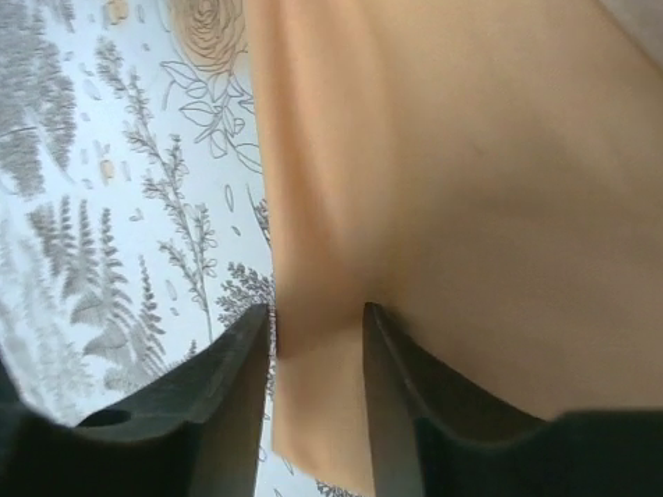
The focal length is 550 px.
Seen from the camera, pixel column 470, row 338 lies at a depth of 128 mm.
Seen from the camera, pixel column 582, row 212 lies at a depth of 106 mm.
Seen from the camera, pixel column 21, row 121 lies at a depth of 270 mm.
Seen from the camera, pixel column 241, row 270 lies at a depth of 189 mm.
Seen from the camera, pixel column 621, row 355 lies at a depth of 109 mm.
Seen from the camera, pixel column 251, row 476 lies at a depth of 98 mm.
